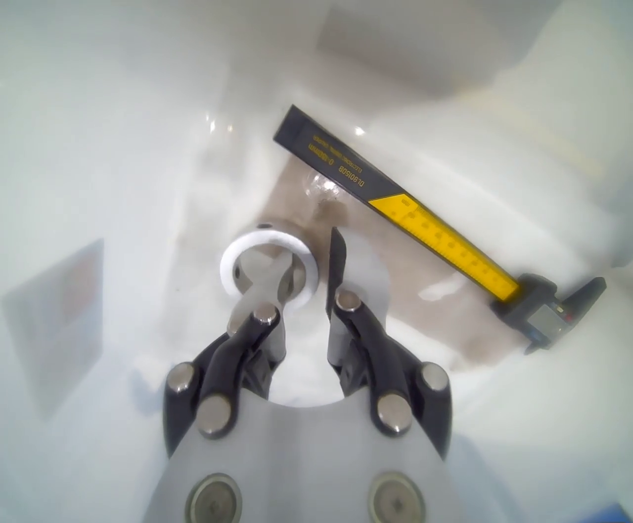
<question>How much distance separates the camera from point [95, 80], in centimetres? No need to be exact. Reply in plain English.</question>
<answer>The distance from the camera to point [95, 80] is 9 cm.</answer>
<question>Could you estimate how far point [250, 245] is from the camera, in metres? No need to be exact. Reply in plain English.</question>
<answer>The distance between the lens and point [250, 245] is 0.12 m.</answer>
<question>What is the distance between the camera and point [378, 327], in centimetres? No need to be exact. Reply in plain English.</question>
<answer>Along the camera's viewing axis, point [378, 327] is 8 cm out.</answer>
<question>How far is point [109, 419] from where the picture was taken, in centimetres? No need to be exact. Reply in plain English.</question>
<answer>Relative to the camera, point [109, 419] sits at a depth of 20 cm.</answer>
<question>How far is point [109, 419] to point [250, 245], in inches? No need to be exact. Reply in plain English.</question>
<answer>The Euclidean distance from point [109, 419] to point [250, 245] measures 9 in.</answer>
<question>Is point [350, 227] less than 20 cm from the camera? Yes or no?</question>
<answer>yes</answer>
